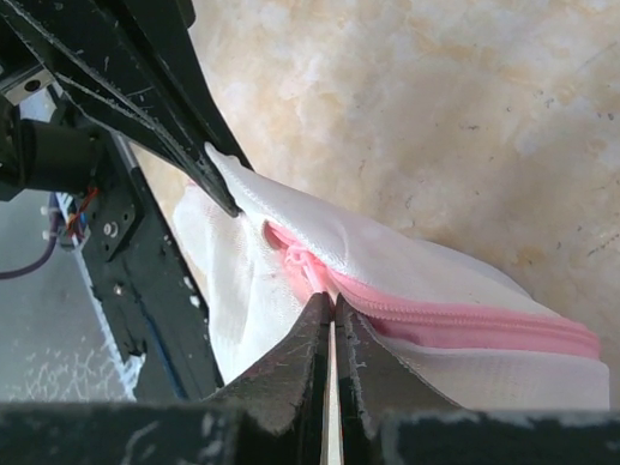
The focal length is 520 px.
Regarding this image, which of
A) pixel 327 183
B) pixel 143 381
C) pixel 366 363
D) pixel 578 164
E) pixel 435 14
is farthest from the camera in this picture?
pixel 143 381

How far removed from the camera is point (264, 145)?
0.364 meters

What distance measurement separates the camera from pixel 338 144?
319 mm

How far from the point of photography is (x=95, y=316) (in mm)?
503

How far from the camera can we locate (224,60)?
0.396 meters

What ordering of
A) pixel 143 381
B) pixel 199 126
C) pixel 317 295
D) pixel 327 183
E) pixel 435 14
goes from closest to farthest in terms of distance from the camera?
1. pixel 317 295
2. pixel 199 126
3. pixel 435 14
4. pixel 327 183
5. pixel 143 381

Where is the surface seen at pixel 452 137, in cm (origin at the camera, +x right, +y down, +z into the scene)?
(7.5, -5.0, 26.7)

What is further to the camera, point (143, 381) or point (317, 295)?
point (143, 381)

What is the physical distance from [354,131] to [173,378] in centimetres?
24.6

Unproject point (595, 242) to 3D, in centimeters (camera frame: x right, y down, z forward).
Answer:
(12.6, 0.4, 21.9)

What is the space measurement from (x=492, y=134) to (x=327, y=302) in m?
0.161

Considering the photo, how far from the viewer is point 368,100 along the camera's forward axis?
30.5cm

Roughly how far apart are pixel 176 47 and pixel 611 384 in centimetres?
21.5

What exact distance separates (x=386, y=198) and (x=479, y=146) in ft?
0.198

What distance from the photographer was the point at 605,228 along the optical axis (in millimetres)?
216

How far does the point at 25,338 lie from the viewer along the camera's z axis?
60.4cm

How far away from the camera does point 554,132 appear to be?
0.763ft

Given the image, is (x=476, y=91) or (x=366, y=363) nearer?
(x=366, y=363)

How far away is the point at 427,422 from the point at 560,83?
0.241 meters

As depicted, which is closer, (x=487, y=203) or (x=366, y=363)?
(x=366, y=363)

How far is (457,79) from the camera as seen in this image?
10.50 inches

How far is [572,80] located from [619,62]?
0.020 m

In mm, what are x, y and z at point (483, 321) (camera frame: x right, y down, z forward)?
(46, 24, 135)
